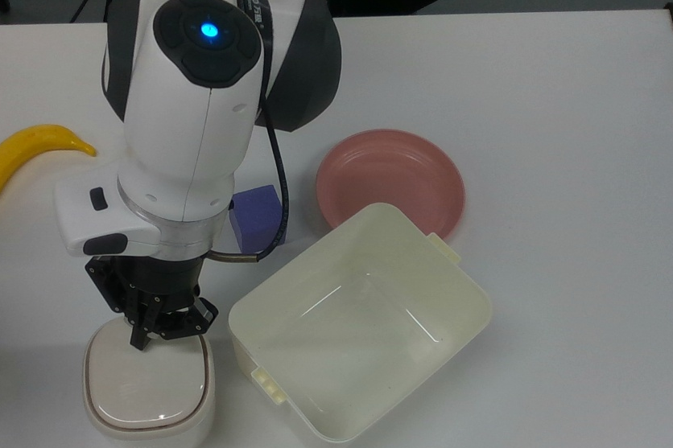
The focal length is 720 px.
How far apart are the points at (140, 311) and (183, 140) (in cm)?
25.3
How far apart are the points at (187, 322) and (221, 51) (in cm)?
27.4
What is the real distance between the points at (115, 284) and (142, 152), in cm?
21.7
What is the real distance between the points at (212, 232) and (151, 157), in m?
0.092
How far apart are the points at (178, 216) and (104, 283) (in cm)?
17.5
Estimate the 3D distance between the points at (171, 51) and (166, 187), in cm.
9.7
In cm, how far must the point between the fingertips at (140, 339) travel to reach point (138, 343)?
1.4
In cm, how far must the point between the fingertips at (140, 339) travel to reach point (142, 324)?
4.7
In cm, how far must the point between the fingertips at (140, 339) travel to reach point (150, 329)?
4.9
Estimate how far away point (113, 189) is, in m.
0.534
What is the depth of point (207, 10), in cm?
44.9
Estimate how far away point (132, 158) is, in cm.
49.5
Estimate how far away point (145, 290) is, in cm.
59.3
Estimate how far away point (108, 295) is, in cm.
66.7
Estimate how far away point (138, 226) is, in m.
0.519
